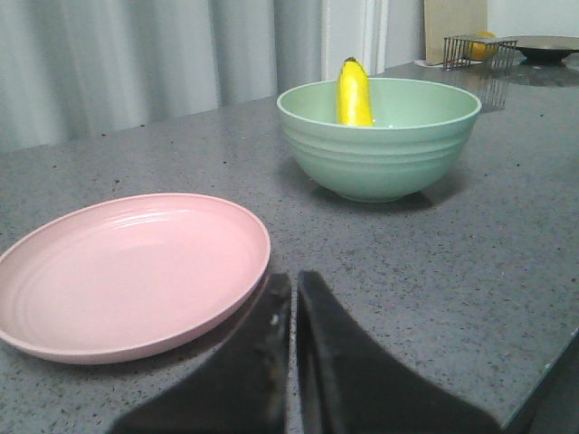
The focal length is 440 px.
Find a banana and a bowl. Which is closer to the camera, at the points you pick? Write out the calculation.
Banana: pixel (353, 99), depth ≈ 49.0 cm
Bowl: pixel (384, 162), depth ≈ 37.5 cm
Comparison: 37.5 < 49.0
Answer: bowl
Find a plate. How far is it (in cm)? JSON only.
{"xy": [125, 279], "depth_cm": 34.2}
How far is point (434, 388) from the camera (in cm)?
6.2
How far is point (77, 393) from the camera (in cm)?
25.4
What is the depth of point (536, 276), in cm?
34.3
